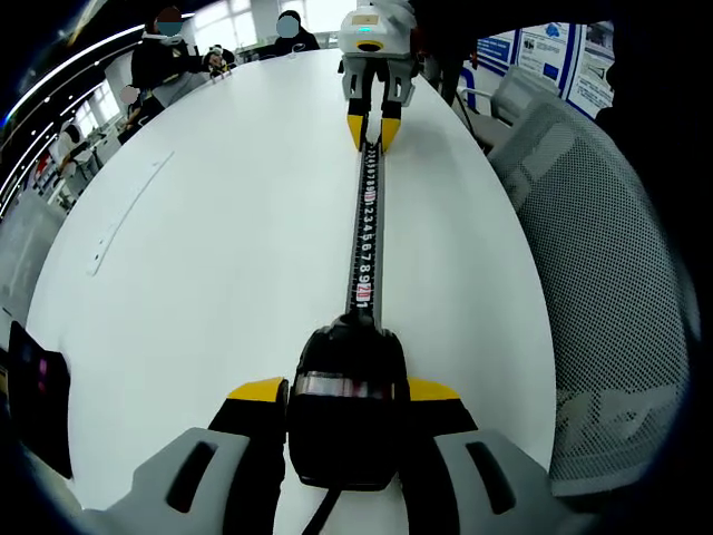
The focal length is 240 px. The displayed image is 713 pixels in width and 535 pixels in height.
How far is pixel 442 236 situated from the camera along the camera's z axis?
0.207 m

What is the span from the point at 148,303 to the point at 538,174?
0.476m

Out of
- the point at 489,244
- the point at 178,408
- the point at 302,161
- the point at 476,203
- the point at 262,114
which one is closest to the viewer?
the point at 178,408

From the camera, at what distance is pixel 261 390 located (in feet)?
0.284

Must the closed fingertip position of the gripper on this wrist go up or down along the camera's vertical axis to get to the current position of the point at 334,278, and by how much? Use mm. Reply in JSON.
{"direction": "up", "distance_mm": 53}

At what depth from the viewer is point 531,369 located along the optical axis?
14.1 centimetres

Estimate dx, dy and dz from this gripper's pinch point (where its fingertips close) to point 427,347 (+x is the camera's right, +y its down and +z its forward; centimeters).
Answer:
(5.1, -0.4, 4.1)

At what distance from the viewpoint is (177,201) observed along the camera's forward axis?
257 millimetres

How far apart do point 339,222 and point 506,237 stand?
0.568ft

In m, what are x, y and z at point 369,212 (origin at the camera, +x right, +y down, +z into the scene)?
(0.017, -0.055, 0.217)

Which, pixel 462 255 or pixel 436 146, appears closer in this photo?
pixel 462 255

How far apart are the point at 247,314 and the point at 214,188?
0.635 ft

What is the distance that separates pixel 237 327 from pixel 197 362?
4.9 centimetres

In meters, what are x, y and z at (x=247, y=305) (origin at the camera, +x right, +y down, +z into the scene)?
(-0.083, 0.028, 0.178)

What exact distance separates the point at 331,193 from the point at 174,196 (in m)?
0.242

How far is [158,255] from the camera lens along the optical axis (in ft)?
0.686

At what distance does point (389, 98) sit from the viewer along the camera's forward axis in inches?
8.74

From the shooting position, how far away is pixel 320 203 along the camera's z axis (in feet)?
0.763

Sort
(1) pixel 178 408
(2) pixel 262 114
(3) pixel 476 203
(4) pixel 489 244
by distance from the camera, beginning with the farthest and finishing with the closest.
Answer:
(2) pixel 262 114
(3) pixel 476 203
(4) pixel 489 244
(1) pixel 178 408

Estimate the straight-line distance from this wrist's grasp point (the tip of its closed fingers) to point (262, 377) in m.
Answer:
0.077

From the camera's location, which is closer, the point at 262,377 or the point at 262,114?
the point at 262,377

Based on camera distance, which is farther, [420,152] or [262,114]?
[262,114]

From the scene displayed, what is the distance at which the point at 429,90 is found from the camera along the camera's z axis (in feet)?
1.462

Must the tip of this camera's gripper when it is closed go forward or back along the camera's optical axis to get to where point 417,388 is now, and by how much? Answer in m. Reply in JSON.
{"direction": "back", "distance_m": 0.020}

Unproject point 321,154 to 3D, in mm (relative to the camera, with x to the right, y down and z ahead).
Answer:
(-38, -153, 282)

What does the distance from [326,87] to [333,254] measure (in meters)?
0.523

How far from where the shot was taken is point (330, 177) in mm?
254
